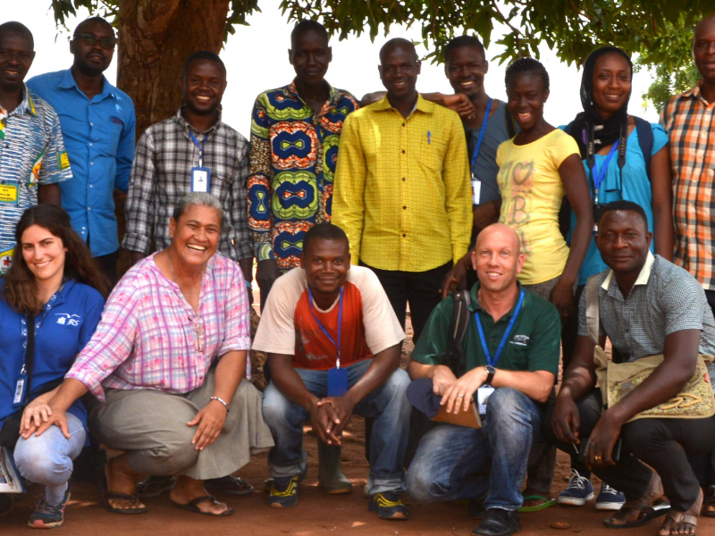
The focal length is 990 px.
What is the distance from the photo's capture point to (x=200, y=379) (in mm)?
4567

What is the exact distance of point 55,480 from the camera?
4105 millimetres

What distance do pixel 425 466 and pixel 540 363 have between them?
0.68 metres

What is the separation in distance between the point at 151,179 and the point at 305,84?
0.97 m

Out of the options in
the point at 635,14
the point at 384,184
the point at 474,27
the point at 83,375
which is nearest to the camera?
the point at 83,375

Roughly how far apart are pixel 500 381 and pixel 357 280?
0.84 m

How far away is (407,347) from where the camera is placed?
10.7m

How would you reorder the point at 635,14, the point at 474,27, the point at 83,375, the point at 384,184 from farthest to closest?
1. the point at 635,14
2. the point at 474,27
3. the point at 384,184
4. the point at 83,375

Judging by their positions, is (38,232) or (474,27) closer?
(38,232)

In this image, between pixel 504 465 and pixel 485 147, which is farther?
pixel 485 147

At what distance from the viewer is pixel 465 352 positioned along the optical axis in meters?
4.58

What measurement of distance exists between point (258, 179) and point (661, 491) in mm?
2504

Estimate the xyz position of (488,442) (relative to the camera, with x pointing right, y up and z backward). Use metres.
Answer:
(0.58, -0.77, -4.42)

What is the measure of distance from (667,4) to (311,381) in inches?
125

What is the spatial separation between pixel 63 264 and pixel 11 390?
606 mm

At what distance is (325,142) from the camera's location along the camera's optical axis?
5325 millimetres

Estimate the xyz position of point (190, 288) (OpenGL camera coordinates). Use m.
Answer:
(-0.78, -0.09, -4.61)

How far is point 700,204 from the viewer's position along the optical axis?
185 inches

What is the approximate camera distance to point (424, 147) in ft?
16.7

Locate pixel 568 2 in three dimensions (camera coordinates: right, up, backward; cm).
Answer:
(142, 179, -678)

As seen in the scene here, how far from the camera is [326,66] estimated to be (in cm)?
529

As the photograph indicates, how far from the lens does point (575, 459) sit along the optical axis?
453 cm

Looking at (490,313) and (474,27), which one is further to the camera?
(474,27)
